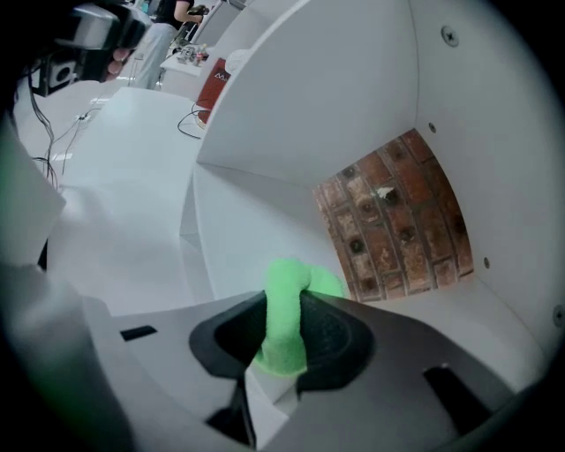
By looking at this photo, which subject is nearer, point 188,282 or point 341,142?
point 341,142

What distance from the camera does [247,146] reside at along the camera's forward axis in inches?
4.76

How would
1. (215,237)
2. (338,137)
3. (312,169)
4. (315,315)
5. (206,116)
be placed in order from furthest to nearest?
(206,116) > (312,169) > (338,137) > (215,237) > (315,315)

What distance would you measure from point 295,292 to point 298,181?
7.22 inches

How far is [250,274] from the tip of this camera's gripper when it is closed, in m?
0.03

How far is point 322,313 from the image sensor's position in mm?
73

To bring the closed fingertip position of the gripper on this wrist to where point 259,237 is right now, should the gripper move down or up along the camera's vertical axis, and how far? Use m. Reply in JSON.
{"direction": "up", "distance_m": 0.041}

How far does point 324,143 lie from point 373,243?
241mm

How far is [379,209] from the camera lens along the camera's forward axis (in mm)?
258

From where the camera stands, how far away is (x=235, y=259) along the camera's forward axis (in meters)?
0.12

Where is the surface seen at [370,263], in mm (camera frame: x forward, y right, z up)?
(277, 200, -87)

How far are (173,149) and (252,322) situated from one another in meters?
0.54

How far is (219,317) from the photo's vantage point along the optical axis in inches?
2.33

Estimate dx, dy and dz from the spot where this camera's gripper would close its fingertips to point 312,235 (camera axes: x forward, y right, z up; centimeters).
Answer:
(11.0, 5.3, 3.8)

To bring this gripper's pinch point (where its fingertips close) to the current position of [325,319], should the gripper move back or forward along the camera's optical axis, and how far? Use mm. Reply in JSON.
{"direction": "back", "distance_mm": 36}

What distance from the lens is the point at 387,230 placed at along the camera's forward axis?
0.813ft

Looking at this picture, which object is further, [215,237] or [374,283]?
[374,283]

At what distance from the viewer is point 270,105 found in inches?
3.35

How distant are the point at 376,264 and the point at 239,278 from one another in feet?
0.98

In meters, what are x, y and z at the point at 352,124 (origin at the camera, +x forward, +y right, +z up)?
(0.123, 0.078, 0.118)

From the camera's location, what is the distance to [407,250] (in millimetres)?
221

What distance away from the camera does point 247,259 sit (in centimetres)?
12.4

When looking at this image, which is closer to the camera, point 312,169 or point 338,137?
point 338,137

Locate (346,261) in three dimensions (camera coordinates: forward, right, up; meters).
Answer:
(0.318, 0.157, -0.090)

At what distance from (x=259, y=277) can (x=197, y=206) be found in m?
0.09

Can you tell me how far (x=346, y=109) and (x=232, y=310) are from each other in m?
0.19

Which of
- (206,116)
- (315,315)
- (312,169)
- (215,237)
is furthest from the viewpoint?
(206,116)
